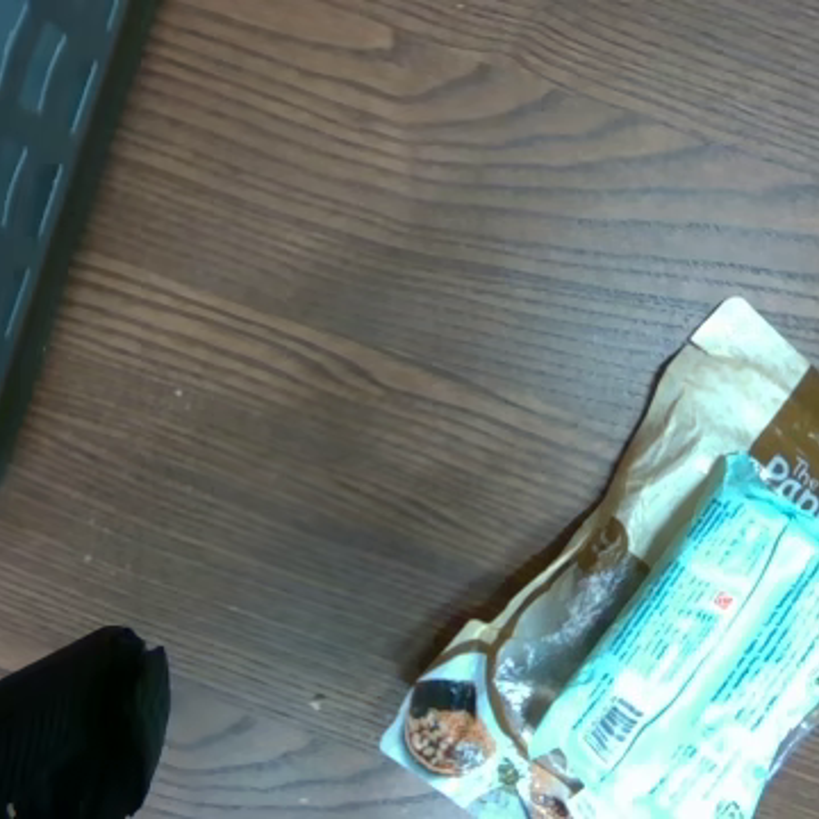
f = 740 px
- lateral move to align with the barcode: Right: 37 millimeters.
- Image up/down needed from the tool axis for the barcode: Down.
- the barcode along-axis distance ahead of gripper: 110 millimeters.
